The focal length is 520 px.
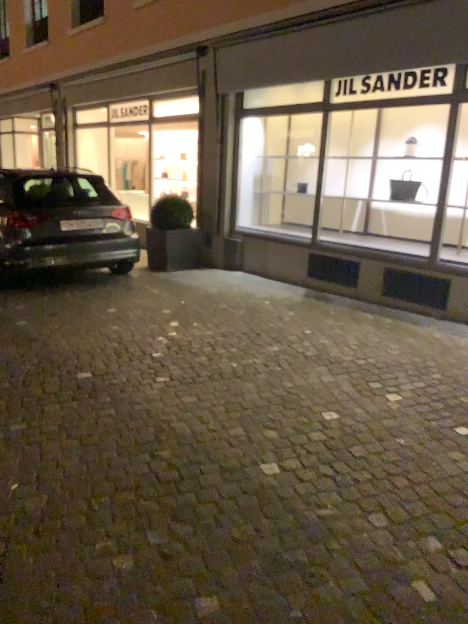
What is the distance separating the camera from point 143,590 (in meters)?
1.81

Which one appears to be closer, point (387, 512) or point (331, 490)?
point (387, 512)

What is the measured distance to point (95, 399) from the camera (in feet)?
10.8

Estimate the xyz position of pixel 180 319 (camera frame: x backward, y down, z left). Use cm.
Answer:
(-497, 13, 50)

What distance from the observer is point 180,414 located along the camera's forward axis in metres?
3.11

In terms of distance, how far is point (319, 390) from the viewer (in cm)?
346

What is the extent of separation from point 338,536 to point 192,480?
722 millimetres

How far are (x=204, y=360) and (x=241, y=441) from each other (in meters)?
1.22

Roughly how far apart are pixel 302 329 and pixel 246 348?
0.69 metres

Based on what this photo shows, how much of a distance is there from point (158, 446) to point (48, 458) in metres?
0.55

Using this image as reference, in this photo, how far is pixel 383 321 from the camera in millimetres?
4914

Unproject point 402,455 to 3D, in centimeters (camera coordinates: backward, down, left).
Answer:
(-268, 77, -87)

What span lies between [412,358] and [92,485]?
8.60 feet

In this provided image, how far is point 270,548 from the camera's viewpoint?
2016 millimetres

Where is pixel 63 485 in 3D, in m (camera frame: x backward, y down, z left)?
(-2.41, 0.83, 0.78)

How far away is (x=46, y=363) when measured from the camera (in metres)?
3.87

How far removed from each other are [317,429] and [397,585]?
3.78 ft

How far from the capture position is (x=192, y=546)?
202 centimetres

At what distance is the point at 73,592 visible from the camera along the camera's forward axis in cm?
179
